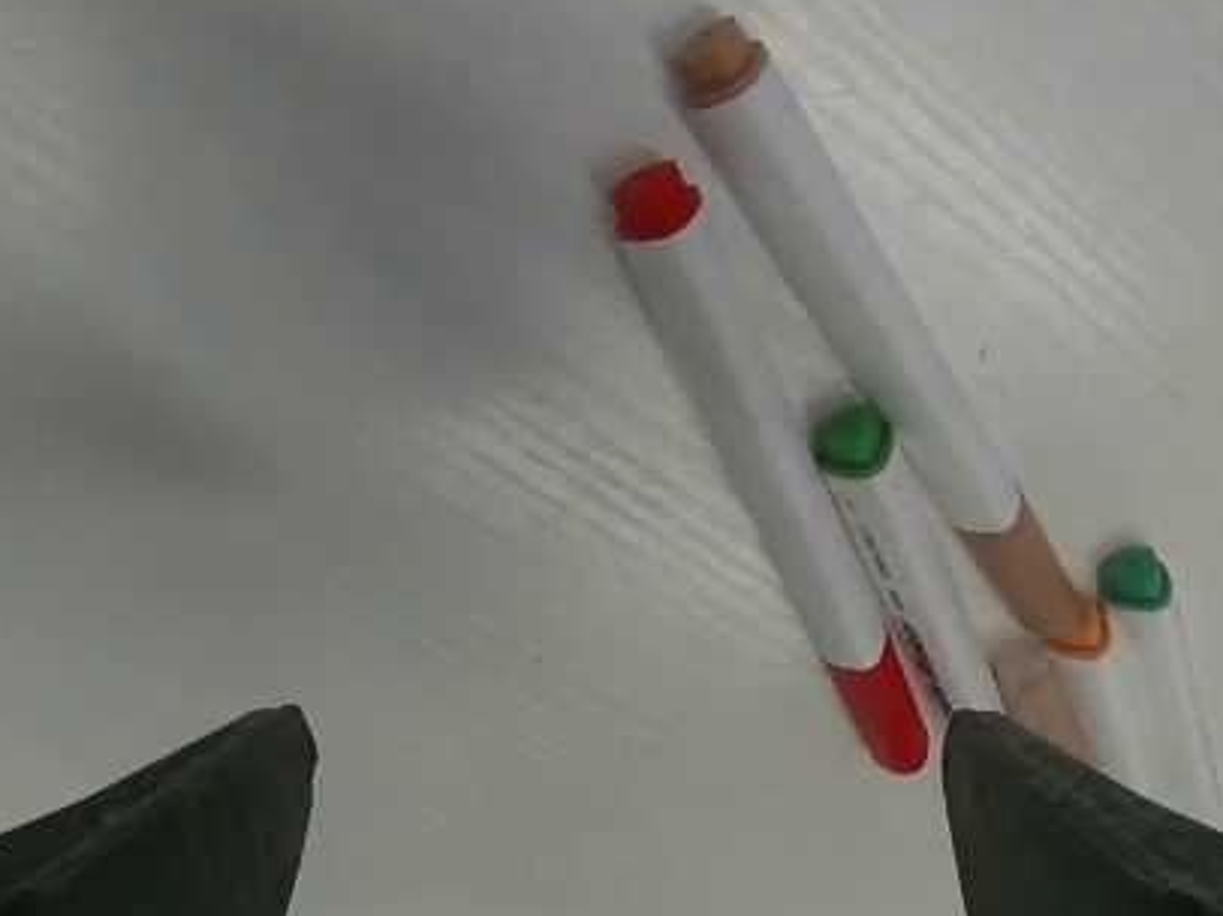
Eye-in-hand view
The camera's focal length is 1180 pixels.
Question: Not the length, the width: how wide is the pink-ended pen near (673, 251)?
Answer: 1.3 cm

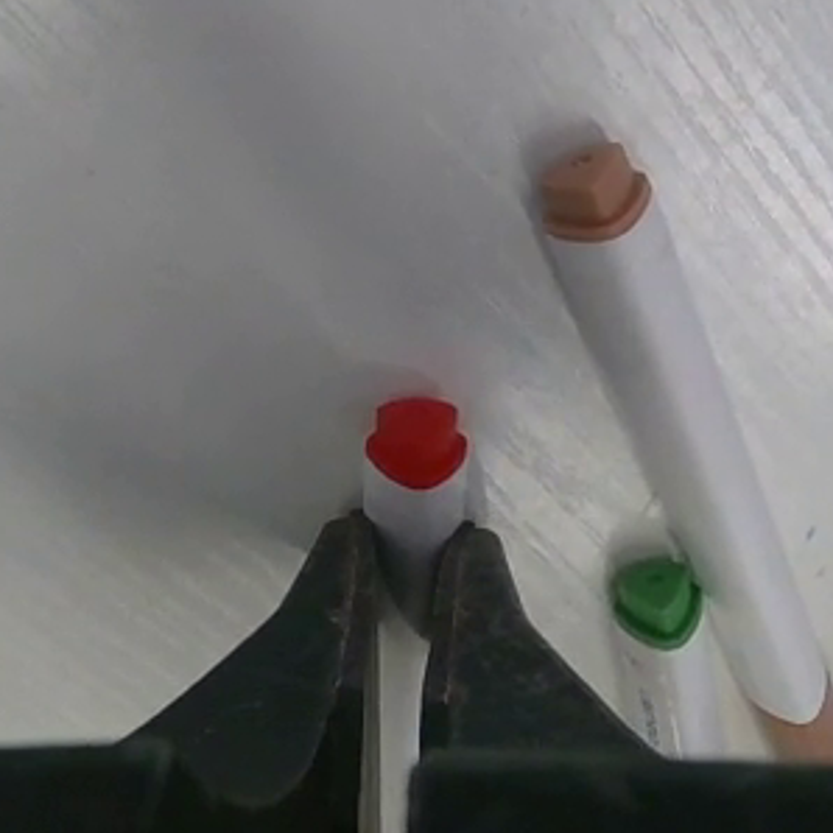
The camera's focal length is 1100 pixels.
Question: Not the length, the width: how wide is the red cap near (417, 448)?
Answer: 1.2 cm

